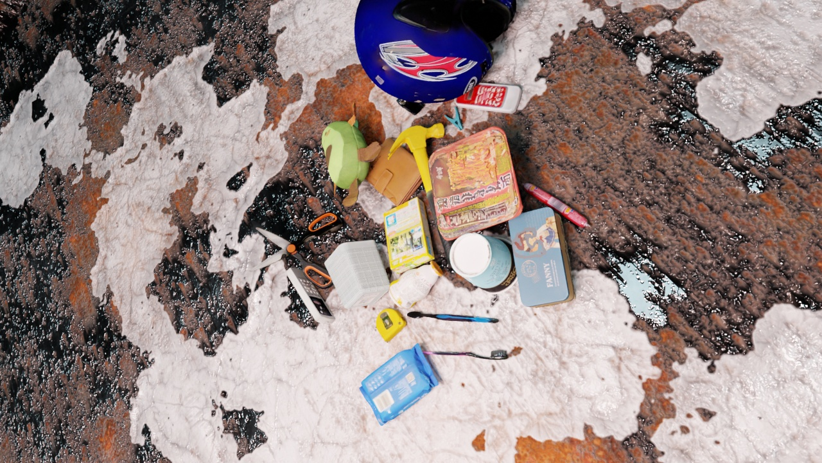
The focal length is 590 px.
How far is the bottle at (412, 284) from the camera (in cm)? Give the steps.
Opposite edges: (392, 300), (439, 266)
Actual size across the view ≈ 11.3 cm
Size in the image = √((439 − 392)² + (300 − 266)²) = 58 px
Depth = focal length × actual size ÷ size in the image = 590 × 11.3 ÷ 58 = 114.9 cm
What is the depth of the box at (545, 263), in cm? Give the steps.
Opposite edges: (533, 210), (549, 305)
Actual size across the view ≈ 17.1 cm
Size in the image = √((549 − 533)² + (305 − 210)²) = 96 px
Depth = focal length × actual size ÷ size in the image = 590 × 17.1 ÷ 96 = 105.1 cm
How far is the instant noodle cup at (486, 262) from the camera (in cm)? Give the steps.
Opposite edges: (449, 262), (513, 262)
Actual size across the view ≈ 11.5 cm
Size in the image = 513 − 449 = 64 px
Depth = focal length × actual size ÷ size in the image = 590 × 11.5 ÷ 64 = 106.0 cm
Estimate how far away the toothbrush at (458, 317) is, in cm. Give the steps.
Opposite edges: (407, 314), (498, 321)
Actual size across the view ≈ 17.6 cm
Size in the image = √((498 − 407)² + (321 − 314)²) = 91 px
Depth = focal length × actual size ÷ size in the image = 590 × 17.6 ÷ 91 = 114.1 cm
